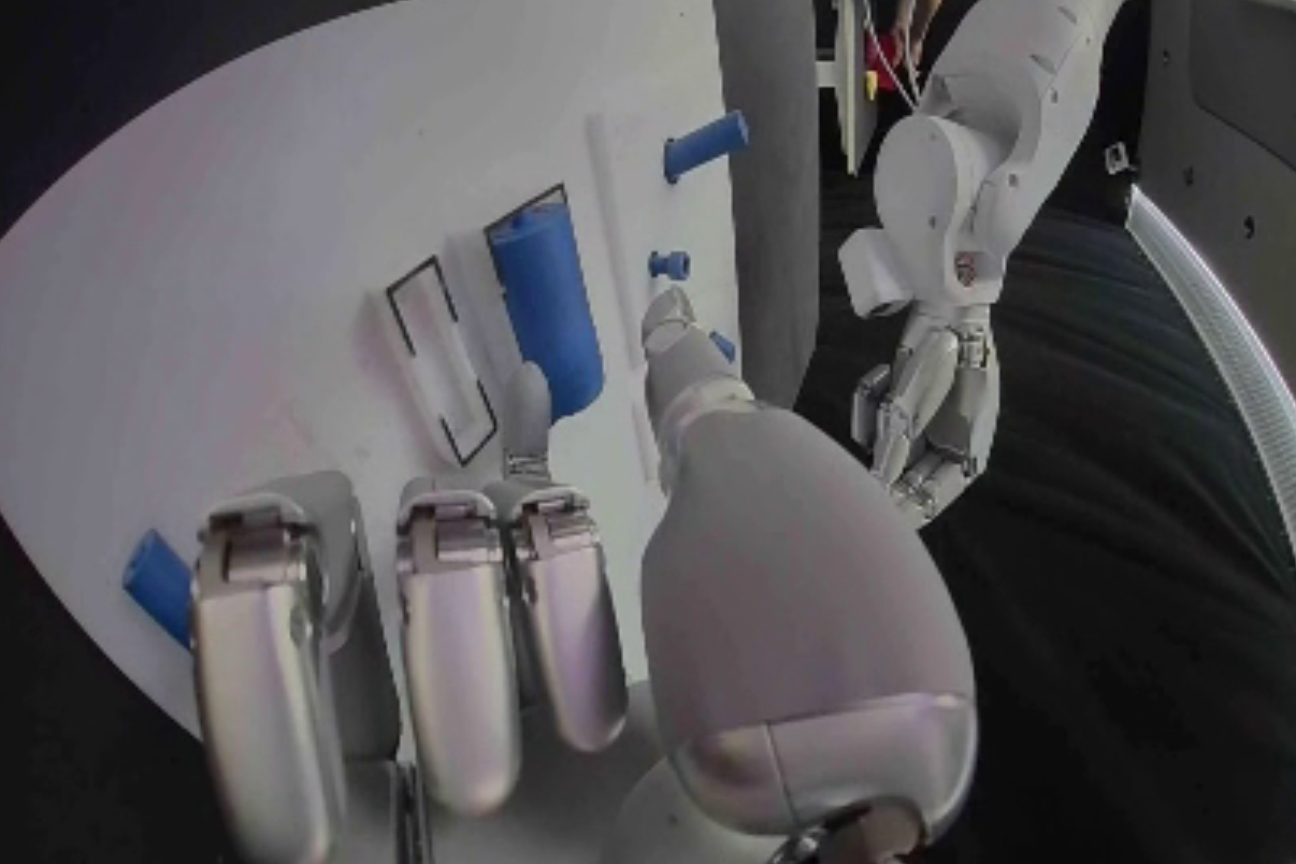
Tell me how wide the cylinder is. 3 centimetres
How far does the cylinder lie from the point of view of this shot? 14 centimetres
